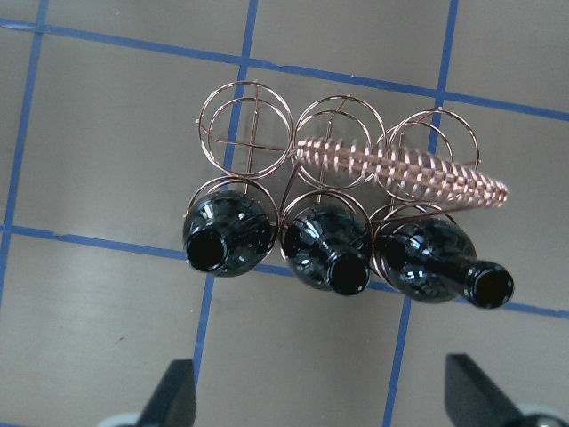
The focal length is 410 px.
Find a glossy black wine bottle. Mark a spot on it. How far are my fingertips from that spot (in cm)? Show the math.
Where the fingertips would meet: pixel (317, 365), depth: about 16.0 cm
Glossy black wine bottle: pixel (228, 229), depth: about 25.0 cm
Forward = object depth - fingertip depth = 25.0 - 16.0 = 9.0 cm
Right of the fingertips: about -4.8 cm
Down from the fingertips: about -4.9 cm
Distance = sqrt(forward^2 + right^2 + down^2) = sqrt(9.0^2 + (-4.8)^2 + (-4.9)^2) = 11.3 cm
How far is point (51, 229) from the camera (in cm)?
48.3
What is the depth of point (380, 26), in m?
0.487
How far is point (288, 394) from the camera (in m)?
0.494
